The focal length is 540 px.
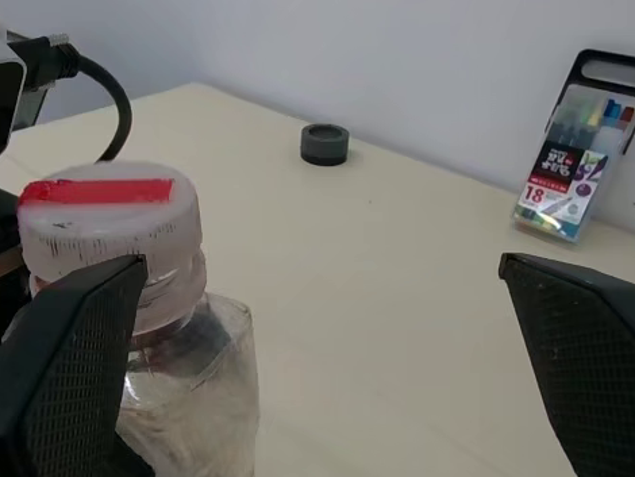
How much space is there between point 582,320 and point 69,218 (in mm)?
93

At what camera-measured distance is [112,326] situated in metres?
0.081

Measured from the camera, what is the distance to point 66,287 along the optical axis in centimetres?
7.7

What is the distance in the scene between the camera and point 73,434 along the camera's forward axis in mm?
67

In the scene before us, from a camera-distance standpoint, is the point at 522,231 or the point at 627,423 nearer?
the point at 627,423

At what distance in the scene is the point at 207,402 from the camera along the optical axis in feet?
0.395

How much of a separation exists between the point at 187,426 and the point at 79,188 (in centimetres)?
5.8

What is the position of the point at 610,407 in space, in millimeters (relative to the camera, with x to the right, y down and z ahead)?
(39, 23, 75)

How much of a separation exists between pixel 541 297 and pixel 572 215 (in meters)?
0.509

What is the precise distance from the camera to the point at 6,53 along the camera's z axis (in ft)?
0.428

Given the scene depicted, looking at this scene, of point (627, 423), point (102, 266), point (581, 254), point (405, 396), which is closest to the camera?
point (627, 423)

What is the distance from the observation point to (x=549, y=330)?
91 mm

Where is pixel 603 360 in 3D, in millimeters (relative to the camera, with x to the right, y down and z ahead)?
(39, 17, 77)

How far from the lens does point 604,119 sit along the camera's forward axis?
549 millimetres

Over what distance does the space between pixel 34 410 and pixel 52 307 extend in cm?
1.7

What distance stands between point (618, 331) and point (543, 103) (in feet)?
1.960

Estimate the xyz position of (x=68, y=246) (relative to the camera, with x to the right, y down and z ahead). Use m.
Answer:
(-0.049, 0.002, 0.100)

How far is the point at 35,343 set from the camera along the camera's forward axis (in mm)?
64

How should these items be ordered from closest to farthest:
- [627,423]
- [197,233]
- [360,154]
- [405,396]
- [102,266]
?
1. [627,423]
2. [102,266]
3. [197,233]
4. [405,396]
5. [360,154]

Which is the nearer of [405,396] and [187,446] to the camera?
[187,446]

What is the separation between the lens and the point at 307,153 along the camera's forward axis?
0.681 m

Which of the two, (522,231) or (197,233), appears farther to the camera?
(522,231)

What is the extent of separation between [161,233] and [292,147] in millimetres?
619
